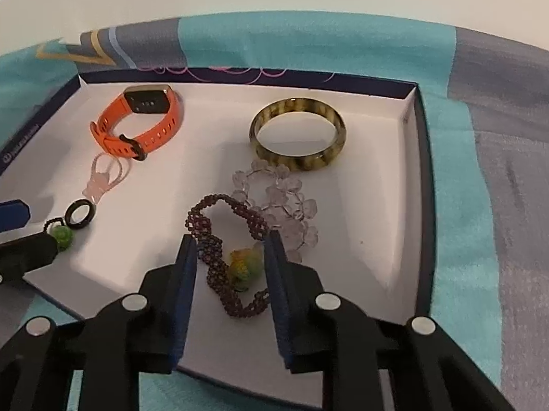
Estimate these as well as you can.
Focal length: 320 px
Judging by the image, which way, down or up, should the green bead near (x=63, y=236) go to reach the orange watch?
[1] down [2] up

[2] up

Assuming the camera doesn't move, which way should the orange watch be pushed sideways so it sits in the horizontal centre of the image?
[1] left [2] right

[2] right

To get the orange watch over to the green bead, would it have to go right or left in the image?
[1] right [2] left

[2] left

Estimate the width of the orange watch: is it below 5 centimeters?
[1] No [2] Yes

[1] No

